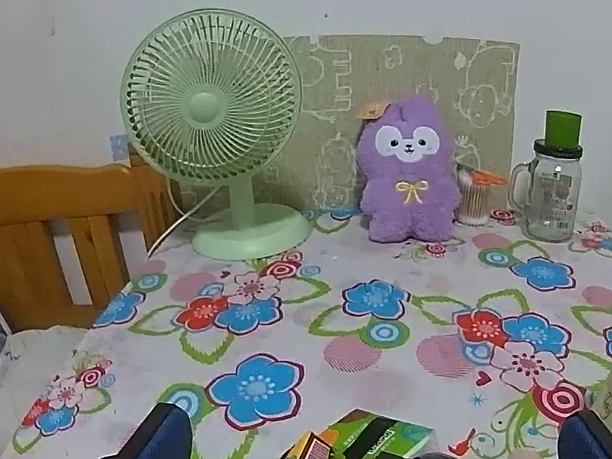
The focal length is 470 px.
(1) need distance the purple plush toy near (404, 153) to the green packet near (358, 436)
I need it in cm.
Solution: about 43.4cm
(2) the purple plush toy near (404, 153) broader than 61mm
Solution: yes
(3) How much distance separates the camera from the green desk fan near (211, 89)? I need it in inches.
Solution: about 17.9in
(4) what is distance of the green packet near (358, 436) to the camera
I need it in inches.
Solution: about 11.7in
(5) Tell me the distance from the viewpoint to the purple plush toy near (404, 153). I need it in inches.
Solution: about 24.7in
